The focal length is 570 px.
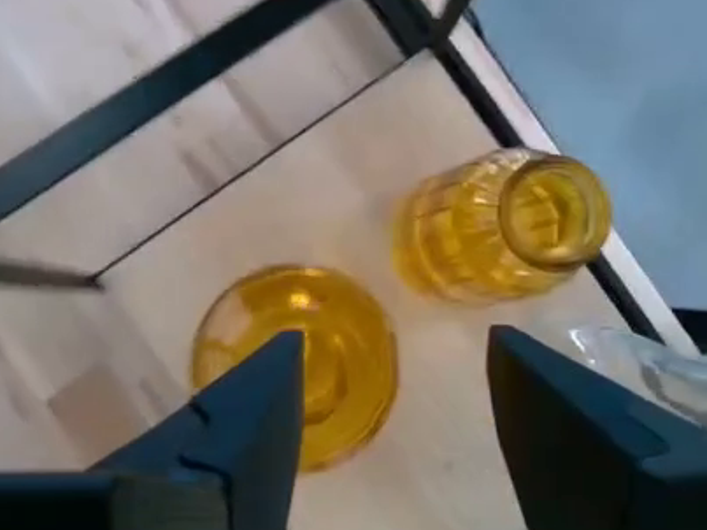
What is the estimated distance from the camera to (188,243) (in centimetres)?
26.6

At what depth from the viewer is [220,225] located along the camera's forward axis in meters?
0.269

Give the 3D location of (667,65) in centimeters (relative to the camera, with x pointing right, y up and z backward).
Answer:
(59.2, 37.6, -107.0)

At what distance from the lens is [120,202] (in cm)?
30.5

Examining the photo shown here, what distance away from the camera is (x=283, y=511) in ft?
0.276

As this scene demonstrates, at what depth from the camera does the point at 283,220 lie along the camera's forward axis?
10.74 inches

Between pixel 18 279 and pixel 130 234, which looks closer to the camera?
pixel 18 279

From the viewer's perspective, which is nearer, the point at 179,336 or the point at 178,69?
the point at 178,69

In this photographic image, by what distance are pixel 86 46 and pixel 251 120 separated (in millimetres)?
98

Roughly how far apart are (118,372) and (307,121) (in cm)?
17.1

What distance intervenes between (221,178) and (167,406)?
127mm

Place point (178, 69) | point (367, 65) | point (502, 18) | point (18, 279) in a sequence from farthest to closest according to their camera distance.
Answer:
point (502, 18) → point (367, 65) → point (18, 279) → point (178, 69)

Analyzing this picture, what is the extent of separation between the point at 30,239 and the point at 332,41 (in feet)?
0.649

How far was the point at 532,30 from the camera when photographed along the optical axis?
1.030 m

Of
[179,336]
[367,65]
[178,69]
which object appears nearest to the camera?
[178,69]

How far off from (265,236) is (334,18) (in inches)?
5.56

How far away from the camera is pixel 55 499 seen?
0.034 m

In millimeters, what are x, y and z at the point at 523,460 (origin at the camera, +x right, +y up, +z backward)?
(26, -30, -89)

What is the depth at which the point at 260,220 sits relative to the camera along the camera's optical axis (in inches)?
10.68

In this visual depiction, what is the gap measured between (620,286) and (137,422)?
10.53 inches

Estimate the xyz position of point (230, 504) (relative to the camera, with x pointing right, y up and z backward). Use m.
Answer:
(-0.013, -0.025, -0.059)

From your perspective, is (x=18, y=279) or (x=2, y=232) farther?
(x=2, y=232)

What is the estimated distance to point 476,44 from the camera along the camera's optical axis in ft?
0.969
